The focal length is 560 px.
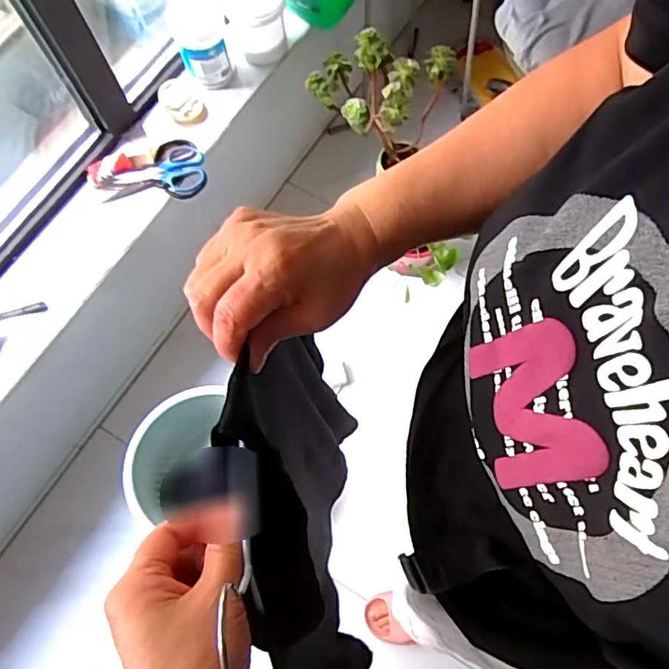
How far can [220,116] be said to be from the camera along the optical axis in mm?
1268

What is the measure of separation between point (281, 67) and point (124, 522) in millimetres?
1058

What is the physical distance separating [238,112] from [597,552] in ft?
3.975

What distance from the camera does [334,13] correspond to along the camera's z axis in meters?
1.336

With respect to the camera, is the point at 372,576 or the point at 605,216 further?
the point at 372,576

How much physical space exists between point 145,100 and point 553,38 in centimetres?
82.9

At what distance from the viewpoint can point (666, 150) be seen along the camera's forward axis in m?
0.191

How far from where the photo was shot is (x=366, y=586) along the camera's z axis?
3.744 ft

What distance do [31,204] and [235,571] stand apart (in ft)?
3.797

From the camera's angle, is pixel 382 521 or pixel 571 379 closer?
pixel 571 379

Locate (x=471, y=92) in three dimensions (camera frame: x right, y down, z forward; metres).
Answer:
(0.379, -0.650, 1.593)

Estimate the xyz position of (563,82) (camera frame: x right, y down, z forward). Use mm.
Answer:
(137, -148, 343)

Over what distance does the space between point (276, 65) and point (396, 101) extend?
29.9 cm

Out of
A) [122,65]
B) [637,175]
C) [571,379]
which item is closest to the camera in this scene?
[637,175]

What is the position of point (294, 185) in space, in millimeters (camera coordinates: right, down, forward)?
(-99, -386, 1564)

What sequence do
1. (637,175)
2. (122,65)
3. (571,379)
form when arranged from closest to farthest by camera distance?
(637,175), (571,379), (122,65)

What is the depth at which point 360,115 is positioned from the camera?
1198 mm

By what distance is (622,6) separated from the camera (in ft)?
3.794

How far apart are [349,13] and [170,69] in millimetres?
421

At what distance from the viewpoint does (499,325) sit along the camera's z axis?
0.270 metres

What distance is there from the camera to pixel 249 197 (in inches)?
55.09

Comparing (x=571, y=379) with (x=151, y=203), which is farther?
(x=151, y=203)

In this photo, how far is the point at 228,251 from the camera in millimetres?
327
